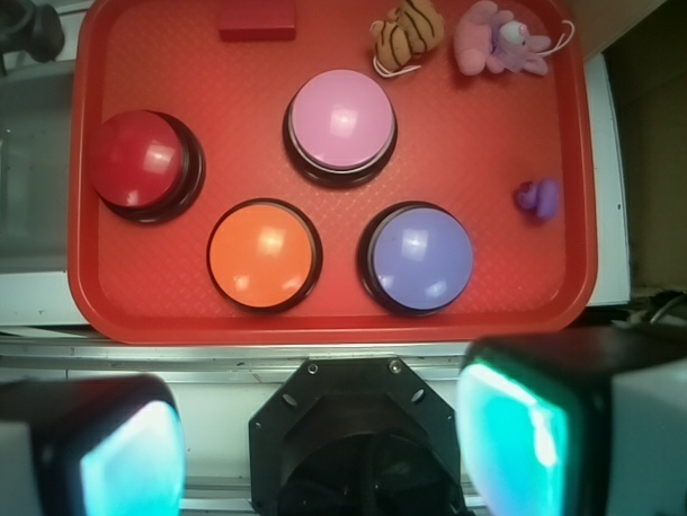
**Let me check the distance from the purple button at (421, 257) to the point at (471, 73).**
154 millimetres

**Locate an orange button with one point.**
(262, 255)

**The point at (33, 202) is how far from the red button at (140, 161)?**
132 millimetres

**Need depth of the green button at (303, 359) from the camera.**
I can't see the green button here.

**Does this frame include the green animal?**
no

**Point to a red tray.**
(92, 268)

